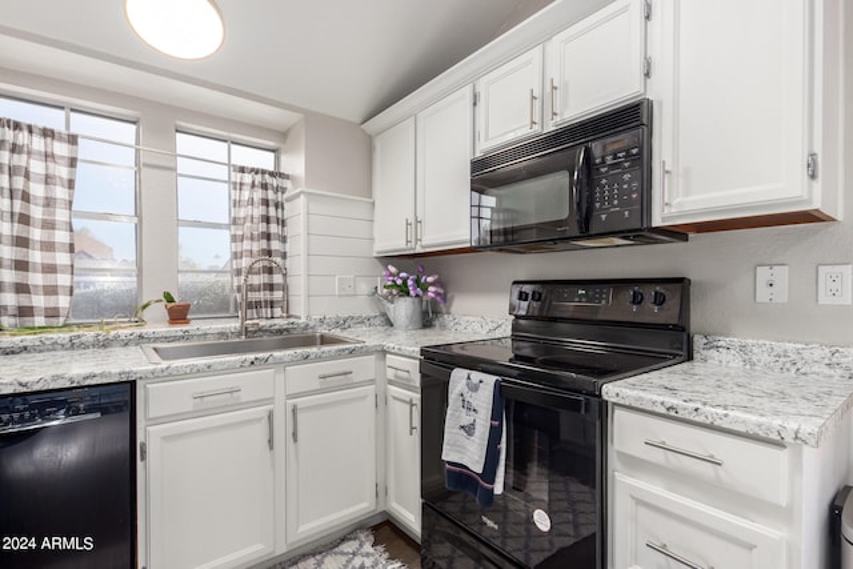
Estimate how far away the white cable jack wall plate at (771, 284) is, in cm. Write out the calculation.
Edges: (772, 264), (772, 303)
Real size: about 12.5 cm
Size in the image = 303 - 264 = 39 px
Focal length: about 420 px
Distance = focal length * real size / size in the image = 420 * 12.5 / 39 = 134.6 cm
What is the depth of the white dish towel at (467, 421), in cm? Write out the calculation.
Edges: (481, 372), (469, 470)
Real size: about 35.2 cm
Size in the image = sqrt((481 - 469)^2 + (470 - 372)^2) = 99 px
Distance = focal length * real size / size in the image = 420 * 35.2 / 99 = 149.3 cm
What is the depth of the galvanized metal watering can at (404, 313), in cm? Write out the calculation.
Edges: (406, 296), (406, 330)
Real size: about 20.4 cm
Size in the image = 330 - 296 = 34 px
Distance = focal length * real size / size in the image = 420 * 20.4 / 34 = 252.0 cm
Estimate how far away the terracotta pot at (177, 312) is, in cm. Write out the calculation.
Edges: (165, 307), (190, 307)
Real size: about 13.5 cm
Size in the image = 190 - 165 = 25 px
Distance = focal length * real size / size in the image = 420 * 13.5 / 25 = 226.8 cm
